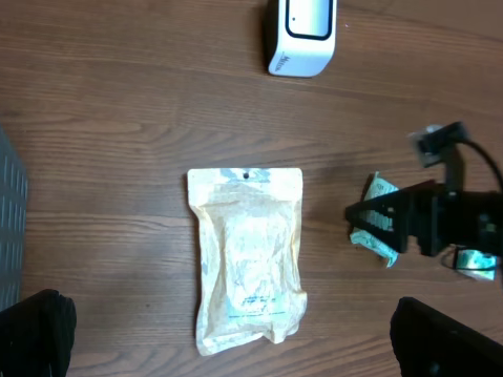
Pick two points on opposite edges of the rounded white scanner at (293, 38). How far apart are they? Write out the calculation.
True size ≈ 10.0 cm
Endpoints: (265, 38), (335, 38)
Size in the image = 335 - 265 = 70 px
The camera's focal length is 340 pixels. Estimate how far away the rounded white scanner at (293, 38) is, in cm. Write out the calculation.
Depth = focal length × true size / size in the image = 340 × 10.0 / 70 = 48.6 cm
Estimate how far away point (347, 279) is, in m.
0.496
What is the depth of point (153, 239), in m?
0.434
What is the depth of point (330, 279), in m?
0.489
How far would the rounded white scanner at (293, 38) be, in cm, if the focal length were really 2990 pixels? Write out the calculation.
Depth = focal length × true size / size in the image = 2990 × 10.0 / 70 = 427.1 cm
